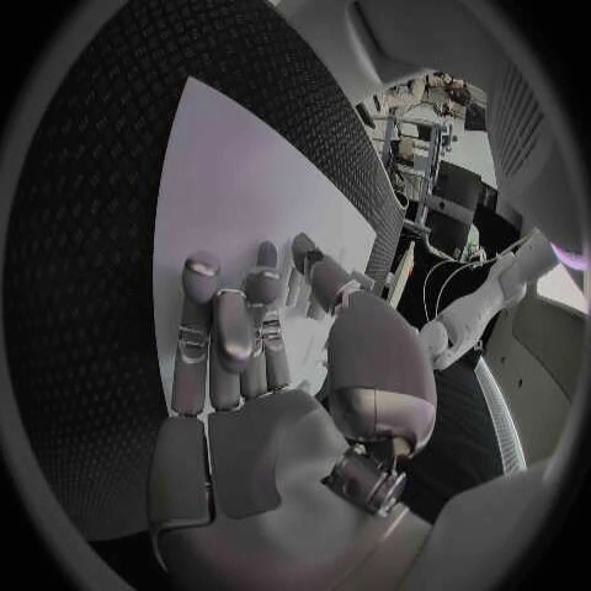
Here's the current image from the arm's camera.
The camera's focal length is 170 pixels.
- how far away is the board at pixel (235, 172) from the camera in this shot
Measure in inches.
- The estimated depth of the board at pixel (235, 172) from the camera is 3.8 inches.
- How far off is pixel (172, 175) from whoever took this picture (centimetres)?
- In this image, the depth of pixel (172, 175) is roughly 7.1 centimetres.
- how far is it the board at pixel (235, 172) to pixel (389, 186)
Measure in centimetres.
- The 3D distance between the board at pixel (235, 172) and pixel (389, 186) comes to 38.6 centimetres.
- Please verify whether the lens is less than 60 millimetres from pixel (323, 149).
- no
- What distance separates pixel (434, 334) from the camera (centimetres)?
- Pixel (434, 334) lies at roughly 32.2 centimetres from the camera.
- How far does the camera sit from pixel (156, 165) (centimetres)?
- The camera sees pixel (156, 165) at a depth of 6.3 centimetres.
